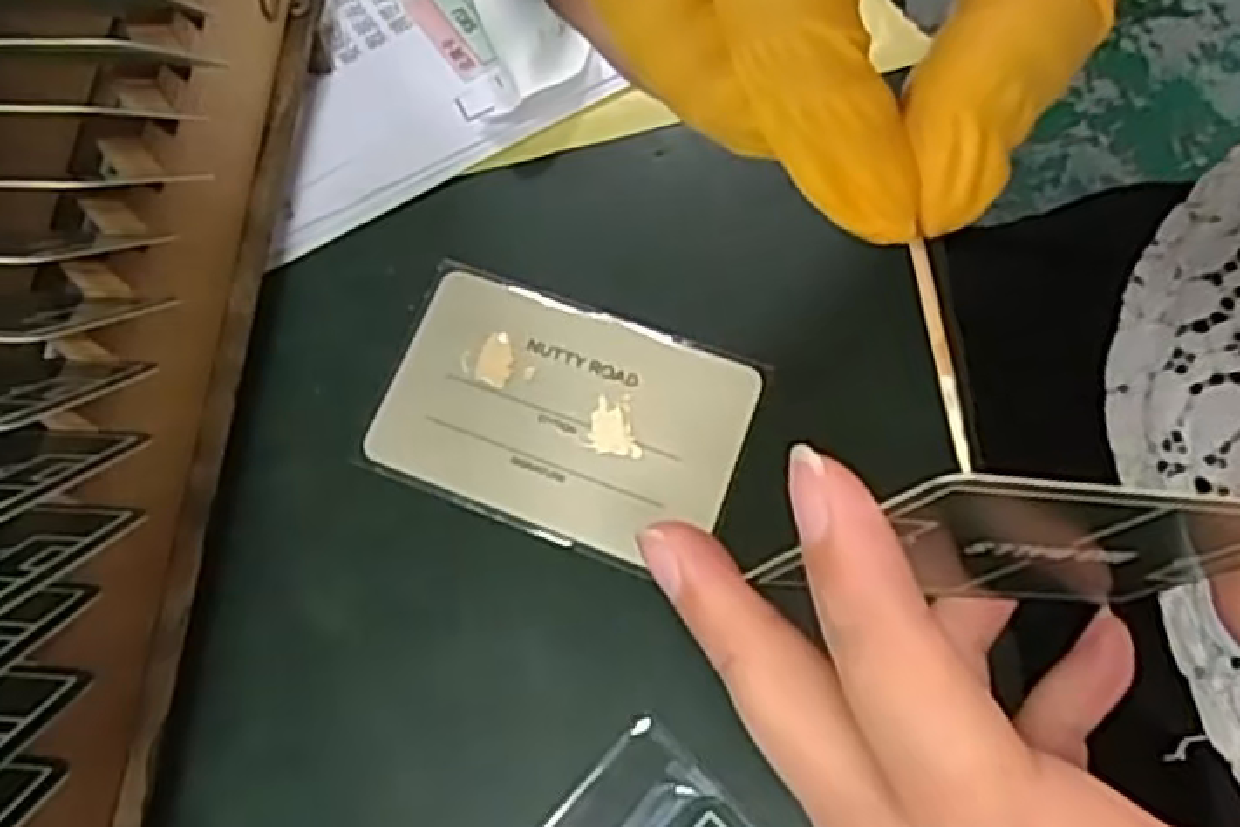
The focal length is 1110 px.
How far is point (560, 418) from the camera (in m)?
0.266
